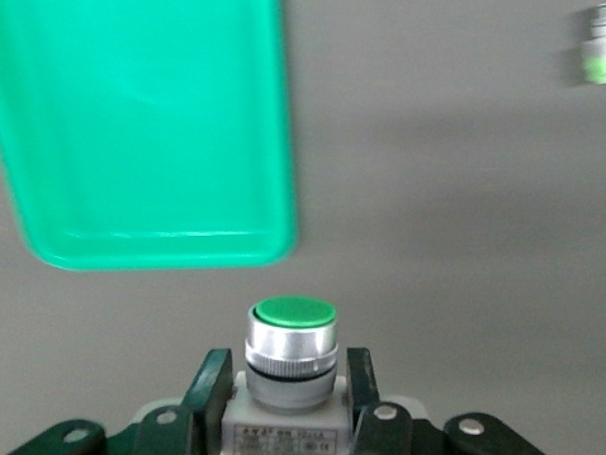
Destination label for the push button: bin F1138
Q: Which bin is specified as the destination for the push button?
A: Bin F1138
Q: Where along the depth axis is the surface at (85, 190), counting from the camera? Use centimetres. Return JSON.
A: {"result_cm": 50.0}
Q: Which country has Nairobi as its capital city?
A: Kenya
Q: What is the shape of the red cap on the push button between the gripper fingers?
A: The cap on the push button is green rather than red, and it is round.
Q: Tell me the distance from the camera to the surface at (367, 378). Use centimetres. Return JSON.
A: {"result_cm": 13.9}
Q: Distance from the surface at (367, 378) to the green-topped button at pixel (289, 378)? Use centimetres. Return JSON.
A: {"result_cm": 2.2}
Q: The green-topped button at pixel (289, 378) is how far from the camera? Use centimetres. Return JSON.
A: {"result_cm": 14.3}
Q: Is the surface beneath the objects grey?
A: Yes, the surface beneath the objects is grey.
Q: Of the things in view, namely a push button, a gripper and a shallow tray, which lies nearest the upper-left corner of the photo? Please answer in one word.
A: Tray
